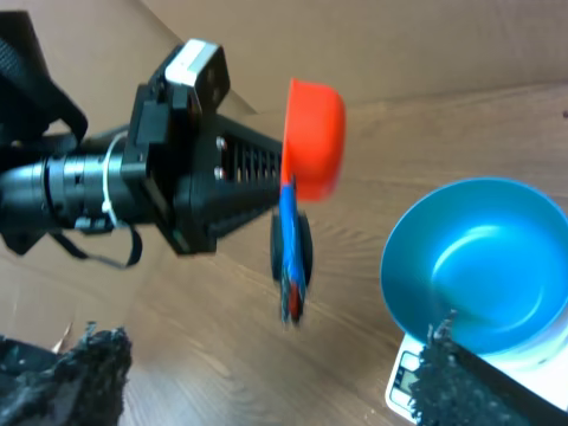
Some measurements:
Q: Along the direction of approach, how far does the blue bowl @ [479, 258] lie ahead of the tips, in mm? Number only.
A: 266
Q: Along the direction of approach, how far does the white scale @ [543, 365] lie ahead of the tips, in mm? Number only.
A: 171
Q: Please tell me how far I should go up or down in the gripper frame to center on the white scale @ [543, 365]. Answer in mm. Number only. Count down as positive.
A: 184
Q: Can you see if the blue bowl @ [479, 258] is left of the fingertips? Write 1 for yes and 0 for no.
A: 0
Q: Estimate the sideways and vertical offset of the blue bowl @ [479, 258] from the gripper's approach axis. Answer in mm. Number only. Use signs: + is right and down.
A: [205, 136]
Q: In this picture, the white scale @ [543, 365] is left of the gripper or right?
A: right
